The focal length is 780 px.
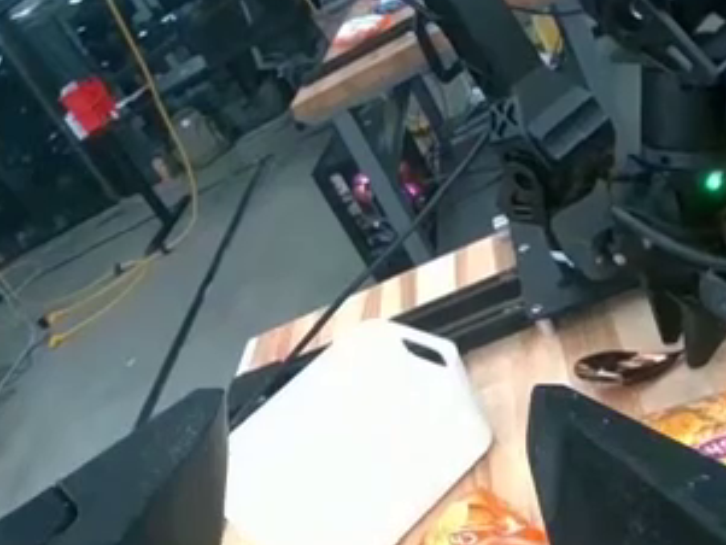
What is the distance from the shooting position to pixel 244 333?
3.138m

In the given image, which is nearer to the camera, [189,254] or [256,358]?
[256,358]

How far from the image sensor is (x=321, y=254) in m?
3.370

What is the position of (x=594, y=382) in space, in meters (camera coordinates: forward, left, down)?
(0.575, -0.167, 0.080)

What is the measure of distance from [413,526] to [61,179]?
4.882 m

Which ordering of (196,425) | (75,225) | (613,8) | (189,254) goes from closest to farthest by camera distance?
1. (196,425)
2. (613,8)
3. (189,254)
4. (75,225)

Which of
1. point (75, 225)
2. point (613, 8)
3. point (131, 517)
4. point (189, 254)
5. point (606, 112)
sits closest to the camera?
point (131, 517)

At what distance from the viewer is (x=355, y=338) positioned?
65.9 centimetres

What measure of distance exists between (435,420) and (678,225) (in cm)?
20.3

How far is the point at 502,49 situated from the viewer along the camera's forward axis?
22.74 inches

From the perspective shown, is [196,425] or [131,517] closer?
[131,517]

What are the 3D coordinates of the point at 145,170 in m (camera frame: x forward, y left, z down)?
(4.863, 1.372, -0.644)

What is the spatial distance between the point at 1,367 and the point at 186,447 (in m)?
4.580

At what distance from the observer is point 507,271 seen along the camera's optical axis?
0.737 meters

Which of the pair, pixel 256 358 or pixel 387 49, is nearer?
pixel 256 358

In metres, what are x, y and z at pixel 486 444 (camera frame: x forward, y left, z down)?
(0.573, -0.089, 0.126)

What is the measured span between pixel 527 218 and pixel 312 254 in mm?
2823

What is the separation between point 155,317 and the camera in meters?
3.840

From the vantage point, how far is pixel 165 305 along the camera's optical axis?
3886 millimetres

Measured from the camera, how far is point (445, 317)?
2.424 feet

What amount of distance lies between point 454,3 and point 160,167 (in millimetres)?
4546

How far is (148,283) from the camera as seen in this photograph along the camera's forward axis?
14.197 feet

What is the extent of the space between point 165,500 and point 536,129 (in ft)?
1.775
